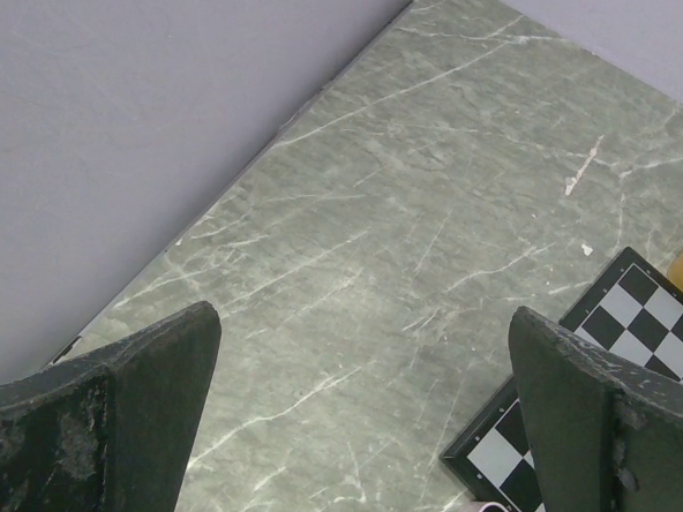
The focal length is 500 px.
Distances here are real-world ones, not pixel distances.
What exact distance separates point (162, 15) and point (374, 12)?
326mm

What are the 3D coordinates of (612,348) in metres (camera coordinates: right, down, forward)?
(0.243, 0.083, 0.427)

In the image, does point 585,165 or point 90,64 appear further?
point 585,165

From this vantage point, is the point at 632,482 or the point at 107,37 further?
the point at 107,37

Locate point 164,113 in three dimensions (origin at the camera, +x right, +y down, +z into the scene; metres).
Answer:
(-0.135, -0.110, 0.395)

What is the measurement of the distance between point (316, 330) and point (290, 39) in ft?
0.910

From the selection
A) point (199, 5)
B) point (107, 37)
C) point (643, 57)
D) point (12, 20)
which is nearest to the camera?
point (12, 20)

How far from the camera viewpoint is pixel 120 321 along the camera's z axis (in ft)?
1.416

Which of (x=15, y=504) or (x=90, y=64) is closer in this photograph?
(x=15, y=504)

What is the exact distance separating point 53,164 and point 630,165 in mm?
552

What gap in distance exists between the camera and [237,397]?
410mm

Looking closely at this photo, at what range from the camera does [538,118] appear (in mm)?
554

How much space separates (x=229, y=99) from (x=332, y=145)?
0.384 feet

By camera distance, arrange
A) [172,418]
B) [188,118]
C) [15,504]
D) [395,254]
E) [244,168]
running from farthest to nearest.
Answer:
1. [244,168]
2. [395,254]
3. [188,118]
4. [172,418]
5. [15,504]

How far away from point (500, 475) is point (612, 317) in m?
0.181

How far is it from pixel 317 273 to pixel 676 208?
40.0 centimetres

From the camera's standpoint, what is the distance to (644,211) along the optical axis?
1.677 ft

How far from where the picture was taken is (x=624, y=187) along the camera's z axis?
522mm

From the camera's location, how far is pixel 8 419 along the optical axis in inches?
2.77

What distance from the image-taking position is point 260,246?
0.468 metres

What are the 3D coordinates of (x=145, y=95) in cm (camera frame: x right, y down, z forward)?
(-14.0, -11.6, 37.0)

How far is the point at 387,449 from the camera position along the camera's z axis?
0.399m

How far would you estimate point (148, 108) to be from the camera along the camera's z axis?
0.379 metres
